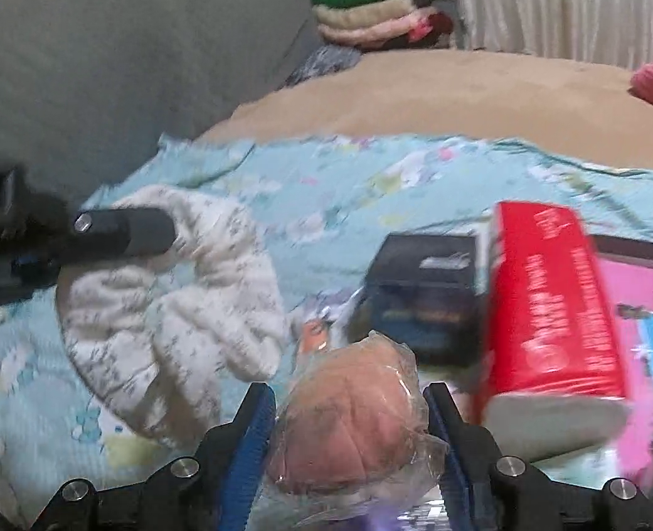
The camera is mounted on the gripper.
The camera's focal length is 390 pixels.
**Question:** How far does pixel x=545, y=386 lie from the point of view of this shot (mm)? Leave out the unit.
**Answer:** 140

**Question:** Camera-to-pixel x=568, y=341 range (mm)? Leave out the unit.
**Answer:** 156

**Question:** How far into the scene is pixel x=250, y=434, counting from the camera (mm)? Leave out the unit.
**Answer:** 93

**Question:** Would you say pixel x=439, y=180 sits under 800 millimetres away from the camera? Reply YES or NO.
**Answer:** YES

**Question:** the depth at pixel x=549, y=134 (mm)? Leave out the unit.
**Answer:** 583

**Question:** the depth at pixel x=620, y=384 (mm)? Leave out the unit.
**Answer:** 130

